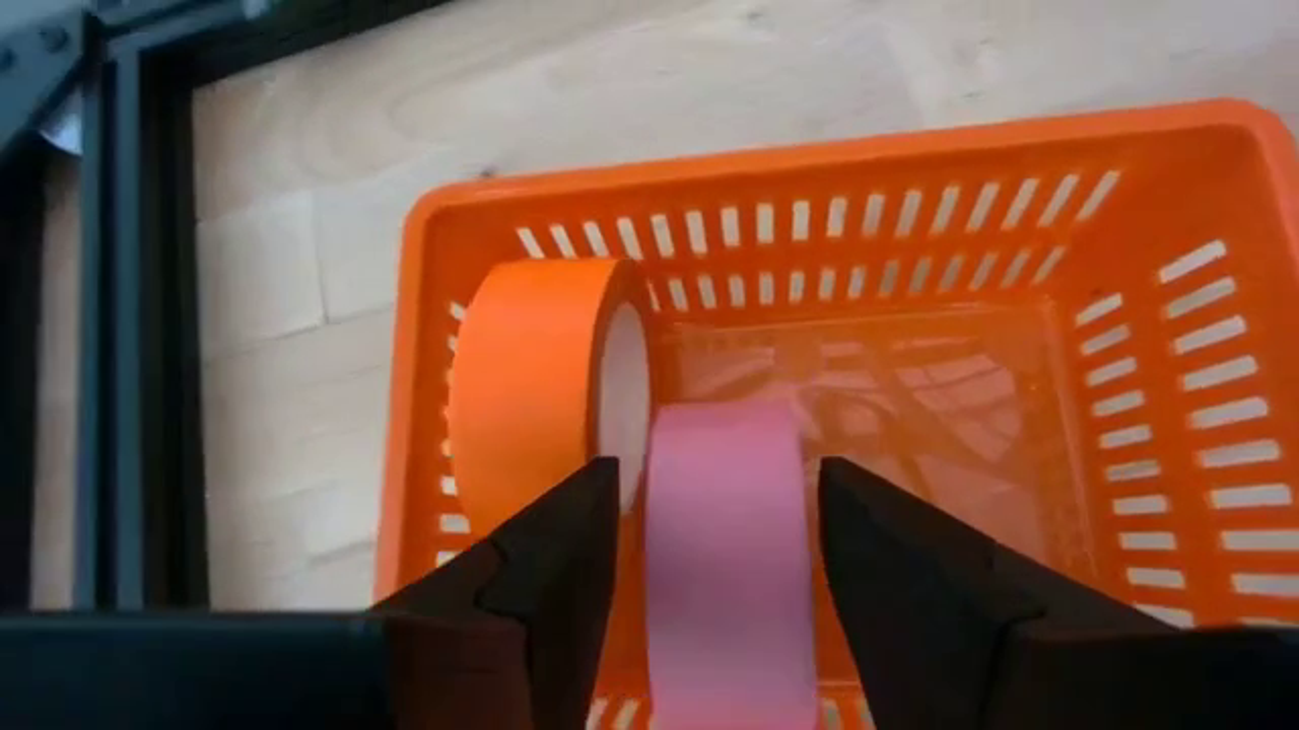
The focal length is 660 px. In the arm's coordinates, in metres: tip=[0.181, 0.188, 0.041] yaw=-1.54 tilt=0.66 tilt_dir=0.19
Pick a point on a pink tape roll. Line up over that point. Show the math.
Pink tape roll: pixel (727, 554)
Where the gripper would land: (716, 486)
Error right in the image ≈ 0.002 m
Error up in the image ≈ -0.011 m
Image right, in the arm's axes = (cos(yaw), sin(yaw)) = (cos(-1.54), sin(-1.54)) = (0.031, -1.000)
Image up, in the arm's axes = (-sin(yaw), cos(yaw)) = (1.000, 0.031)
Move = error right × image right + error up × image up = 0.002 × (0.031, -1.000) + (-0.011) × (1.000, 0.031) = (-0.011, -0.002) m
Target = tip + move = (0.181, 0.188) + (-0.011, -0.002) = (0.170, 0.186) m
Length of the move = √((-0.011)² + (-0.002)²) = 0.011 m
Lined up before moving (within 0.02 m)? 0.011 < 0.02, so yes
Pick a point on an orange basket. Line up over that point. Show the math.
Orange basket: pixel (1003, 290)
Where the gripper would land: (716, 486)
Error right in the image ≈ 0.069 m
Error up in the image ≈ 0.051 m
Image right, in the arm's axes = (cos(yaw), sin(yaw)) = (cos(-1.54), sin(-1.54)) = (0.031, -1.000)
Image up, in the arm's axes = (-sin(yaw), cos(yaw)) = (1.000, 0.031)
Move = error right × image right + error up × image up = 0.069 × (0.031, -1.000) + 0.051 × (1.000, 0.031) = (0.053, -0.067) m
Target = tip + move = (0.181, 0.188) + (0.053, -0.067) = (0.234, 0.121) m
Length of the move = √(0.053² + (-0.067)²) = 0.085 m
Lined up before moving (within 0.02 m)? 0.085 ≥ 0.02, so no
